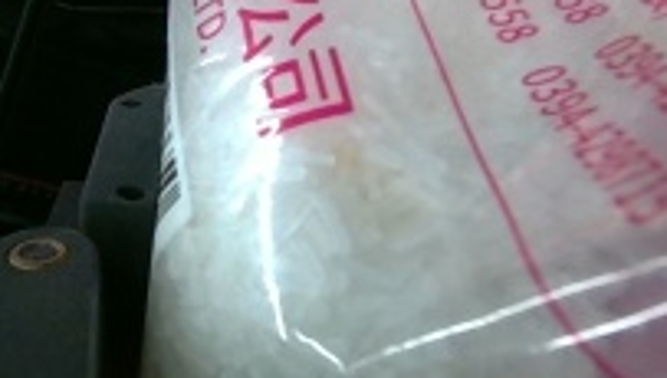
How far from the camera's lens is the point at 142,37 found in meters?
1.705

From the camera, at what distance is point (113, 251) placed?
3.19 inches

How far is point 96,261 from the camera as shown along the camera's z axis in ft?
0.240

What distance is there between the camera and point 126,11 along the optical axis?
5.454 feet

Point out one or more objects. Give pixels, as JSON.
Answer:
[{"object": "bag", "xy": [510, 162]}]

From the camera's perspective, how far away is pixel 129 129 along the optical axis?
0.098m

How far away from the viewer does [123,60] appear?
1706mm

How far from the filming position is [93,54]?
1.672 m
